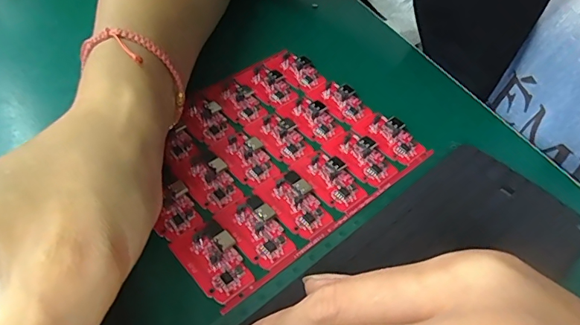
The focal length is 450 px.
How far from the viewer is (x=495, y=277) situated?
4.32 inches

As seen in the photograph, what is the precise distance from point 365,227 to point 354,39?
0.181 meters

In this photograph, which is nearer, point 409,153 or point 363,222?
point 363,222

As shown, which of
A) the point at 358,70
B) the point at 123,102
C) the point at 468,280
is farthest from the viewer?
the point at 358,70

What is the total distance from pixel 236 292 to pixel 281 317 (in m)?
0.036

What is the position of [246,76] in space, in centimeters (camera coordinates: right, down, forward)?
(-2.6, -5.1, 26.3)

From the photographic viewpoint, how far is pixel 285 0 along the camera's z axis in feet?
1.034

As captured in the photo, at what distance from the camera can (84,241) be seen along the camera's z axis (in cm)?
11.1

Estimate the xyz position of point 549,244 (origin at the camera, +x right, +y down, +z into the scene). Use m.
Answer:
(0.110, 0.034, 0.190)

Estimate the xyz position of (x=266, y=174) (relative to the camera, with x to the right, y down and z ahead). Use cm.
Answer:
(-1.1, 0.6, 21.5)

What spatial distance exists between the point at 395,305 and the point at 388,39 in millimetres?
246

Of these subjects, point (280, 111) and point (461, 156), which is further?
point (280, 111)

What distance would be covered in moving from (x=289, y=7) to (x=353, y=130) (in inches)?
5.03

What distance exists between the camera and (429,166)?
22.1cm

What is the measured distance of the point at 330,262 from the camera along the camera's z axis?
0.182m

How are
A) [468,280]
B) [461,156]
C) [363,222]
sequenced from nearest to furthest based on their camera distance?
[468,280] < [363,222] < [461,156]

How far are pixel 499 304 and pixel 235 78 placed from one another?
0.641 ft

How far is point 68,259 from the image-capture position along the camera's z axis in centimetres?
10.7

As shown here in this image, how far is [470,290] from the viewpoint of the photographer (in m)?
0.111

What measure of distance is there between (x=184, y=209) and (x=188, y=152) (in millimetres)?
36

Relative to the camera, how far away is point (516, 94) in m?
0.245

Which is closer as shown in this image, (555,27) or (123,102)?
(123,102)

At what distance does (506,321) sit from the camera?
3.91 inches
